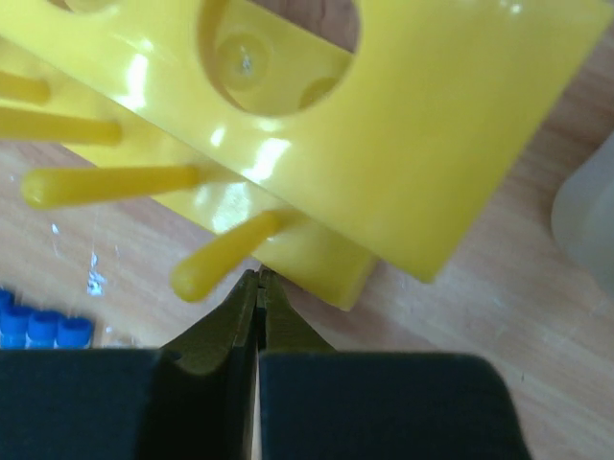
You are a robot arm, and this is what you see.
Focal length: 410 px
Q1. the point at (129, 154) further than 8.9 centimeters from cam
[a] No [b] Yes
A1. b

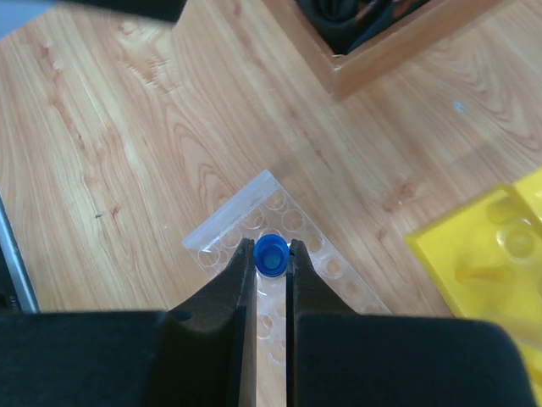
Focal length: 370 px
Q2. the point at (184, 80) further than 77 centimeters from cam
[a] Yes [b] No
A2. b

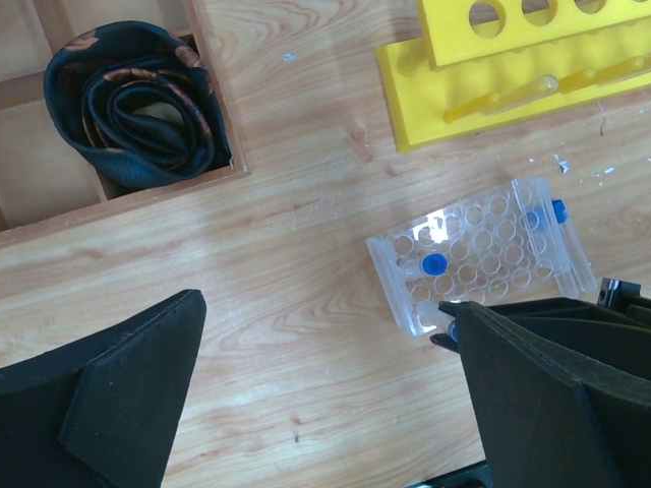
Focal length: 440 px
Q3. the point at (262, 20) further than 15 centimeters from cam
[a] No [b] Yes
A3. b

